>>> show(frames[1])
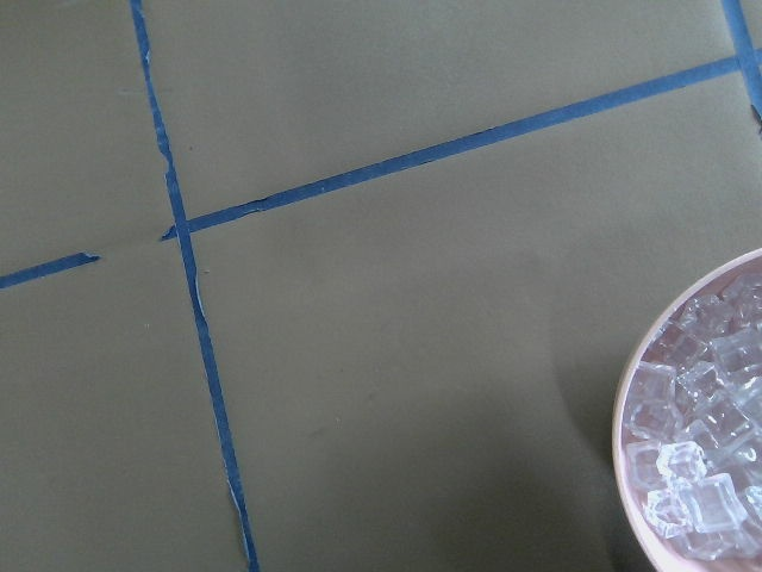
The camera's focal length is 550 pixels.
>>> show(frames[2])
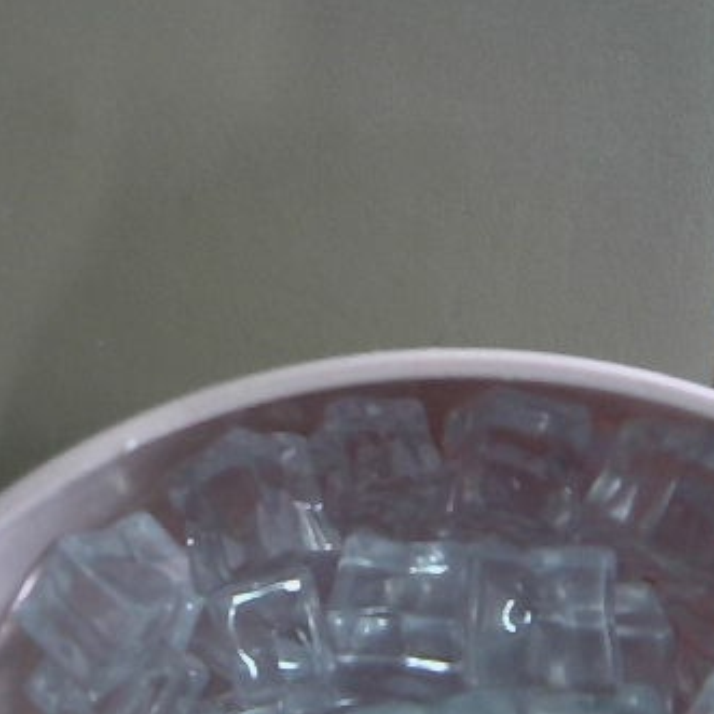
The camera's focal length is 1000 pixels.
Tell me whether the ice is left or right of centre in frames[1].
right

